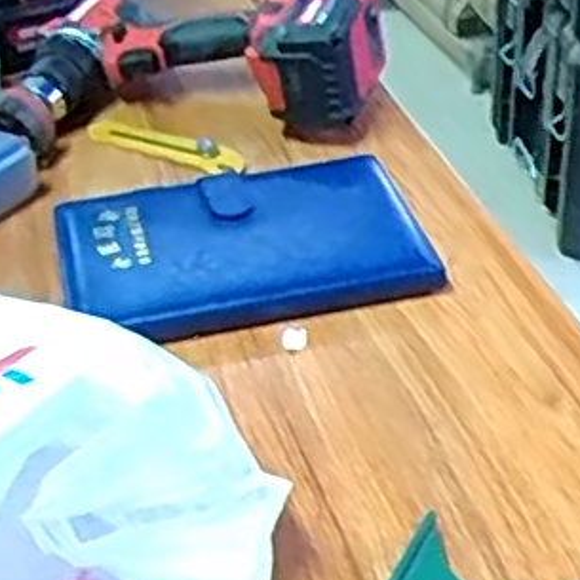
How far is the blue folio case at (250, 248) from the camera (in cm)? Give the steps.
Opposite edges: (62, 283), (416, 219)
True size ≈ 21.9 cm
Size in the image = √((416 - 62)² + (283 - 219)²) = 360 px
Focal length ≈ 1140 px
Depth = focal length × true size / size in the image = 1140 × 21.9 / 360 = 69.3 cm
